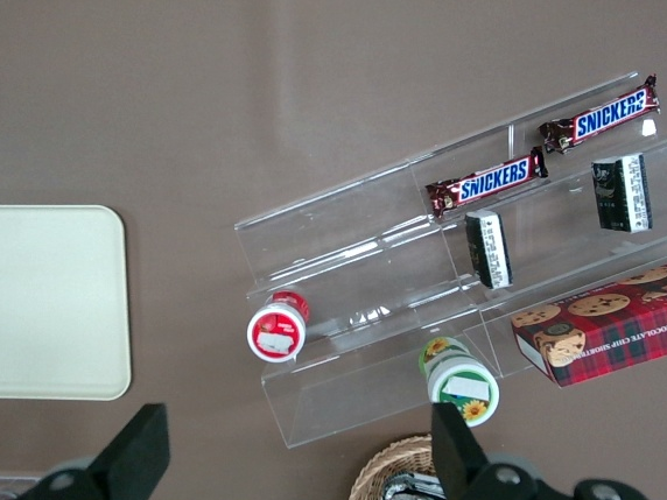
> Estimate how far the spot at (222,325) lies from the spot at (346,254) in the physical scene. Measure in inches. Number only.
7.2
> Estimate how far the spot at (505,229) lies from the spot at (464,269) in the physical scene. Measure in inches. Number only.
2.7
> Estimate how far the spot at (42,208) lies from the spot at (310,75) in the physical scene. Measure in inches. Number only.
14.6
